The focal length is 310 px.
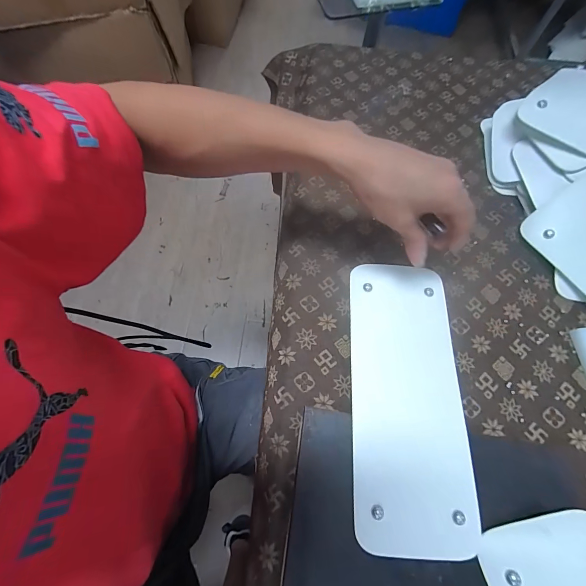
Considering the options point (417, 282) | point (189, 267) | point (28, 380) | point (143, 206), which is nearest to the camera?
point (28, 380)

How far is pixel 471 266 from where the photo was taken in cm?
41.4

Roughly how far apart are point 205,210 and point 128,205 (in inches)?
41.94

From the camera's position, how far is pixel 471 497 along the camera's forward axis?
12.42 inches

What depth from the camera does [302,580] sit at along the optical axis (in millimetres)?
298

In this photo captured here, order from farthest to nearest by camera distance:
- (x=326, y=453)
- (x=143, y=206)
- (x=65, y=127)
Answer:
(x=326, y=453)
(x=143, y=206)
(x=65, y=127)

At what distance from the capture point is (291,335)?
37.6cm

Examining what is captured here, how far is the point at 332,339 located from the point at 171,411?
0.689 feet

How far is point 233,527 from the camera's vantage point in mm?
745

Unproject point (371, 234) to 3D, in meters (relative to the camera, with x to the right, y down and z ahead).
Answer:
(0.108, -0.082, 0.428)

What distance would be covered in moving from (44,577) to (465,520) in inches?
13.33

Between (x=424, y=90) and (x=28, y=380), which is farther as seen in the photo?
(x=424, y=90)

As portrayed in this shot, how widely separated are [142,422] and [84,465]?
8.7 cm

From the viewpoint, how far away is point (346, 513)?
0.312 metres

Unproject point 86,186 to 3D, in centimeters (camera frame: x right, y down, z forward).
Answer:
(-15.1, -7.8, 22.5)

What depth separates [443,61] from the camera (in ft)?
1.770

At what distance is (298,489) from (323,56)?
2.165ft

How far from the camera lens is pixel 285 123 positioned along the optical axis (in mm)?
263

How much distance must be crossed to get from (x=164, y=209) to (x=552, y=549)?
1370 millimetres

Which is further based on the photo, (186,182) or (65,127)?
(186,182)

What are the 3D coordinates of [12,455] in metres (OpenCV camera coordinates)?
(-0.151, 0.087, 0.171)

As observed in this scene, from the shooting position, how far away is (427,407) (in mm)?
348

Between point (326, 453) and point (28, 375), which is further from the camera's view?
point (326, 453)
